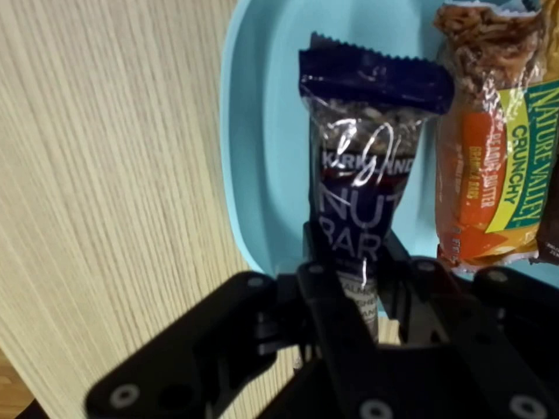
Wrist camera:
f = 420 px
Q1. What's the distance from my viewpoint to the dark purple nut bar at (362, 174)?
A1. Estimated at 13.6 cm.

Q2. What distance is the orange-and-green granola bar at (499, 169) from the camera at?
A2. About 16.7 cm.

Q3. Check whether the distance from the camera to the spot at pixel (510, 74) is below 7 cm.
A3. Nope.

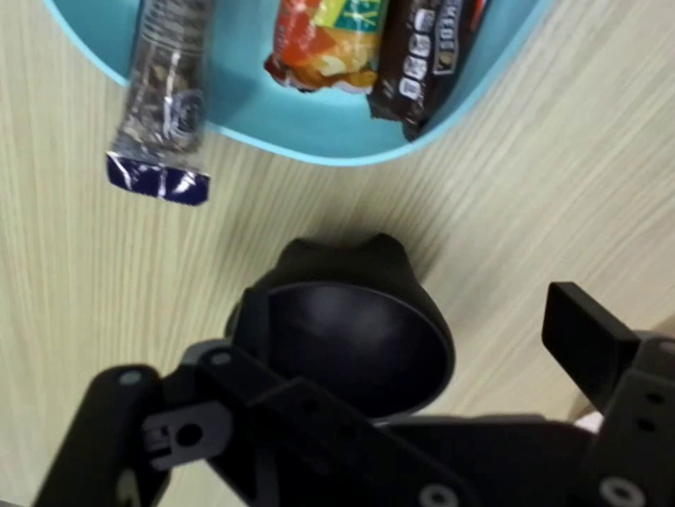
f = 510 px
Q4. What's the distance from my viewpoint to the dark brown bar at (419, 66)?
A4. Estimated at 19.1 cm.

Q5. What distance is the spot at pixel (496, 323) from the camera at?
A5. About 33.1 cm.

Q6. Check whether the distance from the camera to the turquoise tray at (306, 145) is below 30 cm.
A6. Yep.

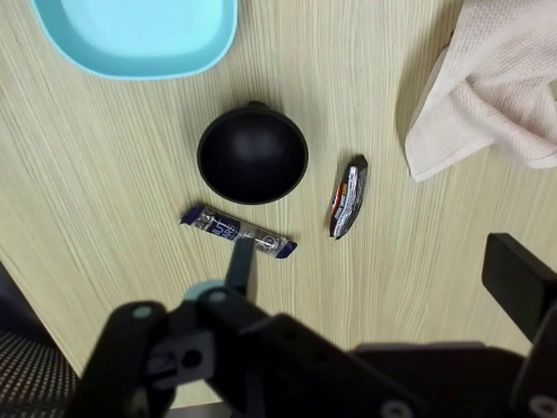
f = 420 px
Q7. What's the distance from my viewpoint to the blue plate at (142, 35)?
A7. Estimated at 43.9 cm.

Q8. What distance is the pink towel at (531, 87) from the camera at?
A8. About 48.5 cm.

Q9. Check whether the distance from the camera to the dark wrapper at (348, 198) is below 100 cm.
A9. Yep.

